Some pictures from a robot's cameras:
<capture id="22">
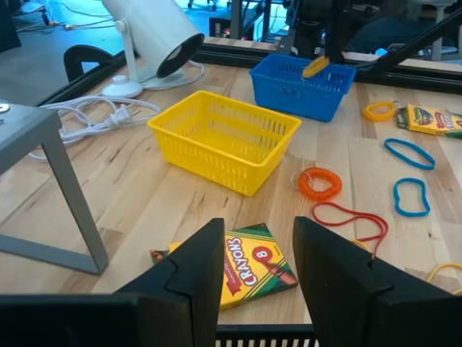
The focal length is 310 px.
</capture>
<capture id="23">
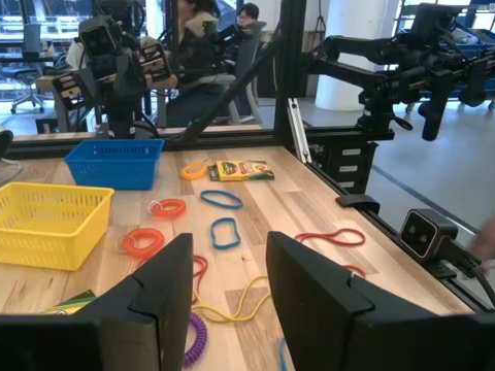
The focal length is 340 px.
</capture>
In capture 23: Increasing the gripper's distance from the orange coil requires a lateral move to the right.
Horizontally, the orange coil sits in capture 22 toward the right.
